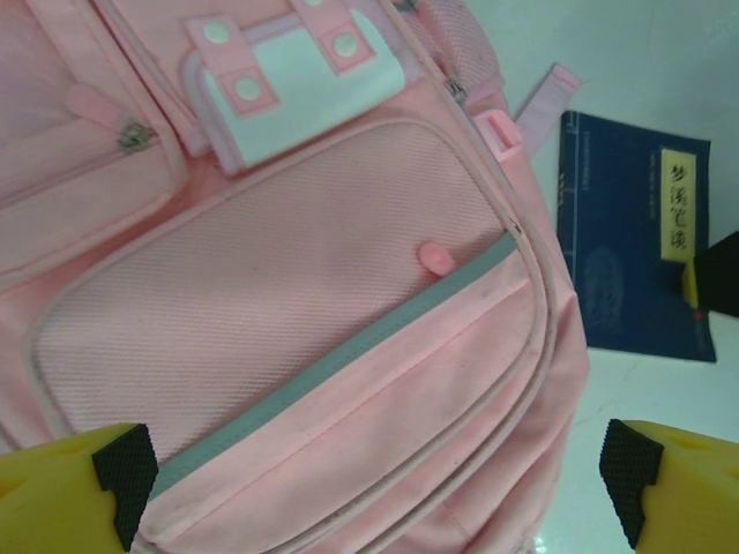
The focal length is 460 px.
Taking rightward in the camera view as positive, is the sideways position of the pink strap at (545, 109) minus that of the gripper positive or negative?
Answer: Positive
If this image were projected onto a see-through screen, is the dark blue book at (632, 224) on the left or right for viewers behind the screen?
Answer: Left
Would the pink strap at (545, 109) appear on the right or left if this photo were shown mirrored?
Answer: Left
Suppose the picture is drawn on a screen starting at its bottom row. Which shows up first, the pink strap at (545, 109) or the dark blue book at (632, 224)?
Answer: The dark blue book
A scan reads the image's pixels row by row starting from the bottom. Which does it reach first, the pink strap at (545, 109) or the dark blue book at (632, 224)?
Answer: The dark blue book
